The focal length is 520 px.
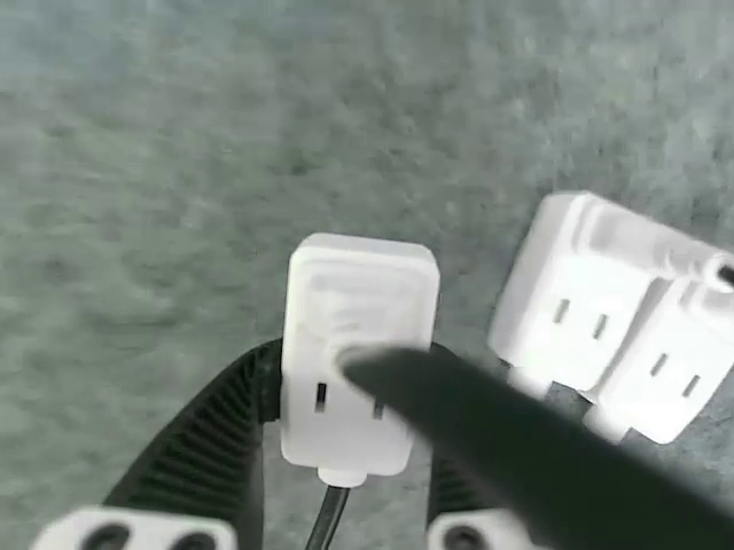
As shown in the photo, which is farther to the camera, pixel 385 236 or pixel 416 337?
pixel 385 236

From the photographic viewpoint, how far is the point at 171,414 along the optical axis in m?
0.145

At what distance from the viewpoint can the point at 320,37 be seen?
0.139 meters

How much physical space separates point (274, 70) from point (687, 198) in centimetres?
12.7

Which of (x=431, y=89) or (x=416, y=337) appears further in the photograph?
(x=431, y=89)

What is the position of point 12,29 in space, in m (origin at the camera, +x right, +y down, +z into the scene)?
(-0.092, -0.062, 0.129)

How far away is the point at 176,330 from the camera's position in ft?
0.467

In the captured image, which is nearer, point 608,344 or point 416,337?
point 416,337

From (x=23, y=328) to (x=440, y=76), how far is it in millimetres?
131

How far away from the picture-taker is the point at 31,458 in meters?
0.141

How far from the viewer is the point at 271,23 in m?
0.137

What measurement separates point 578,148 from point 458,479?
10.7cm

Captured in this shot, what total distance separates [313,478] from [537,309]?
0.081 meters

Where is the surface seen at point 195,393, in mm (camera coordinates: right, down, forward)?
(-51, 33, 145)

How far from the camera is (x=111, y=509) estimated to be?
2.95 inches

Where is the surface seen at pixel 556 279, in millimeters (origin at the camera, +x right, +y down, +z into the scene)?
(47, 1, 136)

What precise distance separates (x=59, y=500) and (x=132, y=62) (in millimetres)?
120

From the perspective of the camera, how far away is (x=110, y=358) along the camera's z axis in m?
0.141

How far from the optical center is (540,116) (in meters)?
0.149

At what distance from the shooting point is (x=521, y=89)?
0.485 ft

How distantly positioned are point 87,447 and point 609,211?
15.4cm
